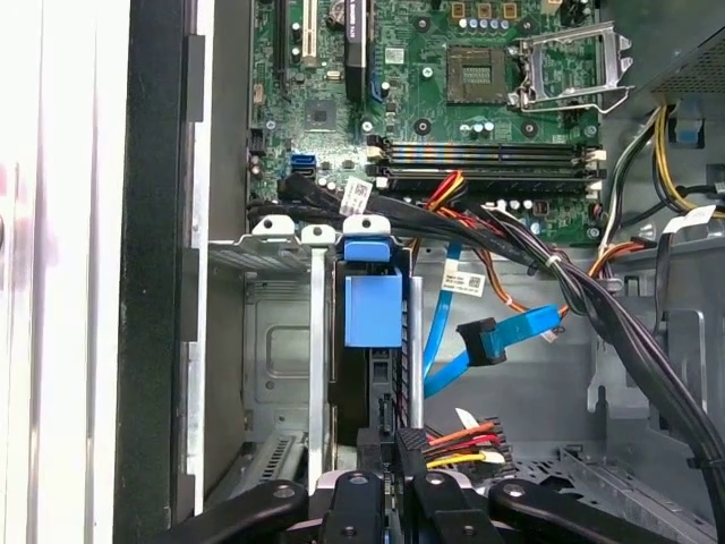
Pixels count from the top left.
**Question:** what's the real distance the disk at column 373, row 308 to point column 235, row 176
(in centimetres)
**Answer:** Straight line: 15 cm.

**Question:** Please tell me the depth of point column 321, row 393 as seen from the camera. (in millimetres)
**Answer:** It's 165 mm away.

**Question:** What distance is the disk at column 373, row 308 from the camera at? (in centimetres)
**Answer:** Approximately 17 cm.

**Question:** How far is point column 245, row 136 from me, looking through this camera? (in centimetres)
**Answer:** It's roughly 30 cm from the lens.

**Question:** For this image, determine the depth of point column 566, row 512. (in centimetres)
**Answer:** Close to 10 cm.

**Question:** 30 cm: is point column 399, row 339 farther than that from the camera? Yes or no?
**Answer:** No.

